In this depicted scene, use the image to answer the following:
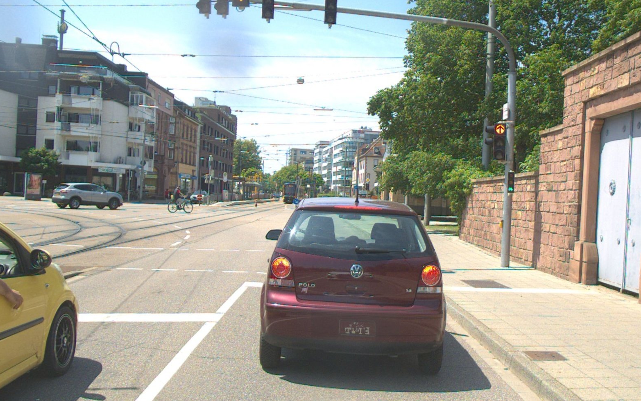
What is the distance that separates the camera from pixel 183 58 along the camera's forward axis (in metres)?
21.4

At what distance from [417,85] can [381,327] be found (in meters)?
21.4

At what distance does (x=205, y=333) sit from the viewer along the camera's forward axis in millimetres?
7076

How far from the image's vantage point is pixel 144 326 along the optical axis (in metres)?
7.34

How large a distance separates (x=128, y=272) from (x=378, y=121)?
20031 millimetres

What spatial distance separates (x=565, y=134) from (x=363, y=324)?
9267 mm

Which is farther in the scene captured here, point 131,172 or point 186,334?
point 131,172

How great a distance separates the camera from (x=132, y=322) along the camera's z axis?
753 centimetres

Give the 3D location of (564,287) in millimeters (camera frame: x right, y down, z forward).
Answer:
(4206, 1426, 11251)

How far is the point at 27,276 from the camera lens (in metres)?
4.87

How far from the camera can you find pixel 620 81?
10.6 meters

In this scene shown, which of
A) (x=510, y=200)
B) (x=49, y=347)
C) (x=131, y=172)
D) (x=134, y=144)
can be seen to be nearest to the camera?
(x=49, y=347)

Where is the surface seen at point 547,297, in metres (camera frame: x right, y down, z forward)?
(3.43, 1.39, 9.85)

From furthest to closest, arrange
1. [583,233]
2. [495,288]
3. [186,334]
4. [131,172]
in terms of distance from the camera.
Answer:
[131,172], [583,233], [495,288], [186,334]

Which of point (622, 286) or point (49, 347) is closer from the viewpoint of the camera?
point (49, 347)

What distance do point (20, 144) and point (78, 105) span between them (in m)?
7.96

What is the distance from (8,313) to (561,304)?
720cm

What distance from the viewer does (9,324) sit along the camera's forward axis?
4.51 metres

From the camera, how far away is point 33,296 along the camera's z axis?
4942mm

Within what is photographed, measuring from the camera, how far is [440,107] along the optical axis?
1035 inches

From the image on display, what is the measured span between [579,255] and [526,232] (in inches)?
145

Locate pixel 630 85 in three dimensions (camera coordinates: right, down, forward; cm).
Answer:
(497, -175, 1038)

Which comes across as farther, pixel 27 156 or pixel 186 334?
pixel 27 156
